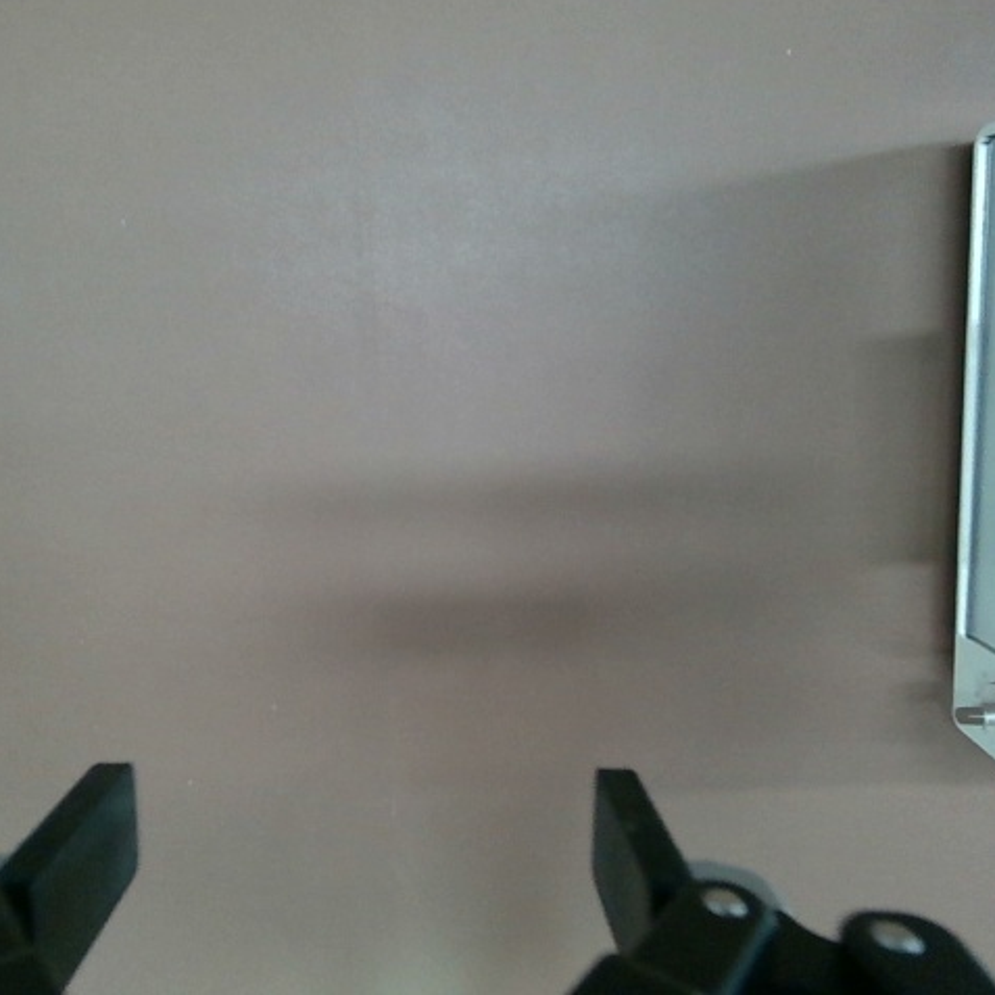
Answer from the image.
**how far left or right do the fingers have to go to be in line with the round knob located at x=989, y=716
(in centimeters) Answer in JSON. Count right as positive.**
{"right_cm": 33}

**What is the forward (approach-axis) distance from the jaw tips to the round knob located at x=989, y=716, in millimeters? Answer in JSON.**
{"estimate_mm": 288}

